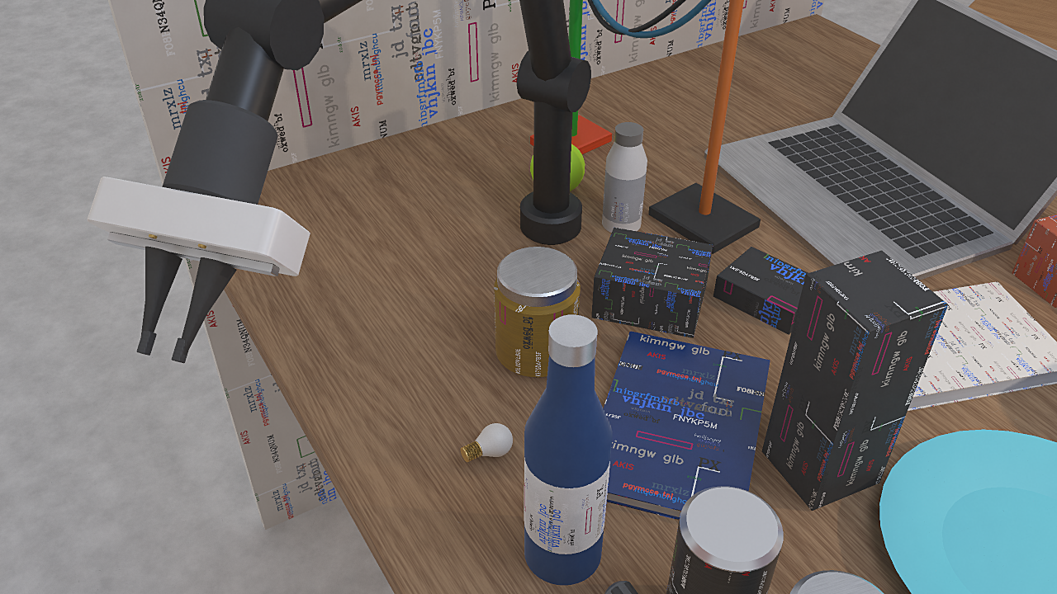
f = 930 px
Is the surface at (764, 407) nearer to the point the photo was taken from than the box seen at (850, 375)? Answer yes or no. -> No.
quick check: the bulb seen at (489, 443) or the bottle seen at (566, 460) closer to cam? -> bottle
Depth reading at the laptop seen at (918, 148)? Answer in mm. -> 1123
In the actual world, the box seen at (850, 375) is how far from the bulb seen at (489, 443)? Answer in mm. -> 294
Range to the surface at (68, 50)? Answer in mm. -> 2851
I'd like to know the distance between the surface at (831, 99) and the laptop seen at (918, 148). Answer in mm. -> 198
